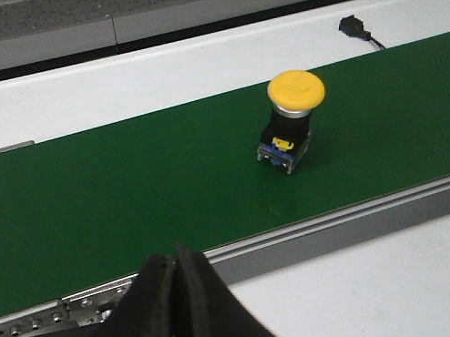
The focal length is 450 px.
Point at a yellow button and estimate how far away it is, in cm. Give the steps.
Location: (295, 90)
Opposite edges: (268, 90), (324, 90)
Apparent size = 324 - 268 = 56 px
True size: about 3.5 cm
Distance from the camera = focal length * true size / apparent size = 450 * 3.5 / 56 = 28.1 cm
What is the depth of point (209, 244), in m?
0.322
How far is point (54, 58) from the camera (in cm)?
55.5
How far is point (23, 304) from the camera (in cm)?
30.5
